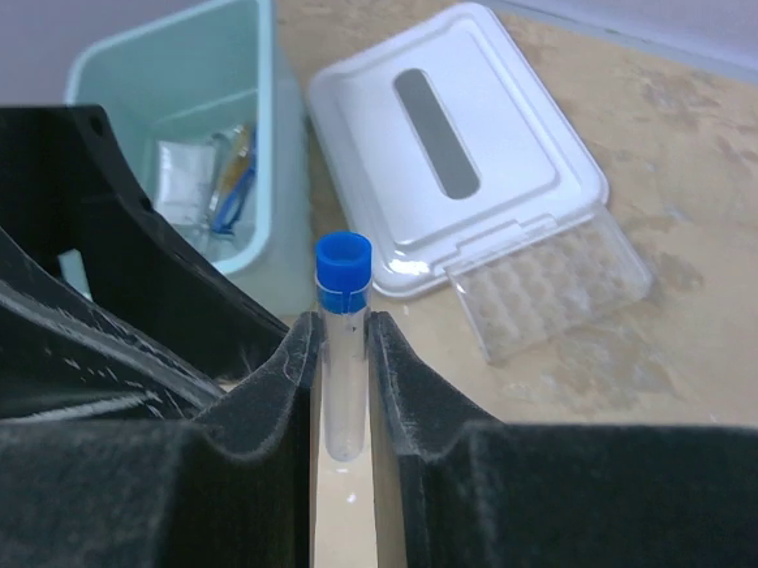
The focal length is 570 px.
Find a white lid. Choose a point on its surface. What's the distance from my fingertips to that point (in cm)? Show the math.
Where the fingertips would meet: pixel (345, 322), depth ≈ 15.0 cm
White lid: pixel (465, 171), depth ≈ 50.7 cm
Forward = object depth - fingertip depth = 50.7 - 15.0 = 35.7 cm
Right of the fingertips ≈ 10.3 cm
Down from the fingertips ≈ -9.9 cm
Distance = sqrt(forward^2 + right^2 + down^2) = sqrt(35.7^2 + 10.3^2 + (-9.9)^2) = 38.5 cm
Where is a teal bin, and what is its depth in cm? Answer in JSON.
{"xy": [185, 78], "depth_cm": 58.3}
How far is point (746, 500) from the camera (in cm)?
3.2
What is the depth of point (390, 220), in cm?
51.1
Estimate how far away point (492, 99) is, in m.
0.53
